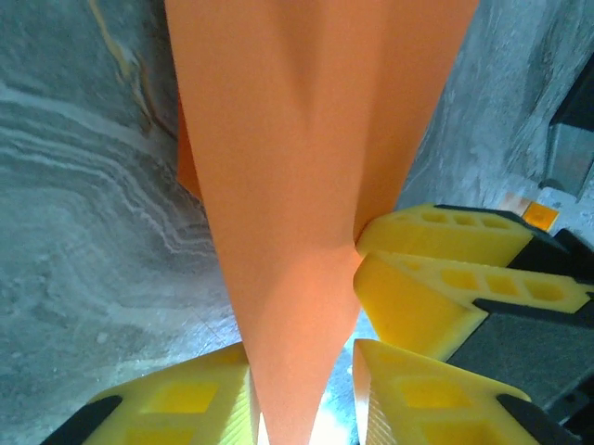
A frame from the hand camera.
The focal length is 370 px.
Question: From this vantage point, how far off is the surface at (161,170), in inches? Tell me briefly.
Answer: The surface at (161,170) has a depth from the camera of 2.7 in.

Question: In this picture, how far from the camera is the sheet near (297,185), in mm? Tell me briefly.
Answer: The sheet near (297,185) has a depth from the camera of 91 mm.

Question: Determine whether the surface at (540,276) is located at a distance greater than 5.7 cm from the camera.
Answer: Yes

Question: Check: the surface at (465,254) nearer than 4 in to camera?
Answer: No

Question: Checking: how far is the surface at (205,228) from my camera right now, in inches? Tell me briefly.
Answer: The surface at (205,228) appears at a camera distance of 3.3 in.

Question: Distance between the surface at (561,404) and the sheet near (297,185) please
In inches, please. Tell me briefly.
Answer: Measured point to point, the surface at (561,404) and the sheet near (297,185) are 3.9 in apart.

